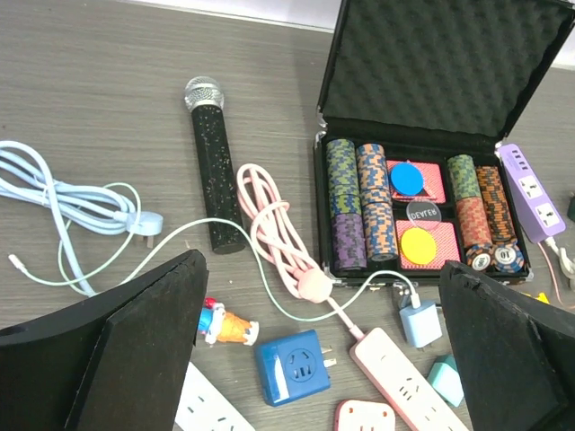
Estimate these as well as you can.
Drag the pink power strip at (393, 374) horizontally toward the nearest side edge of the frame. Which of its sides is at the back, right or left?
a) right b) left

b

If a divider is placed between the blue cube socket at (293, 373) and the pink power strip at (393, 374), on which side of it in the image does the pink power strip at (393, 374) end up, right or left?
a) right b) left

a

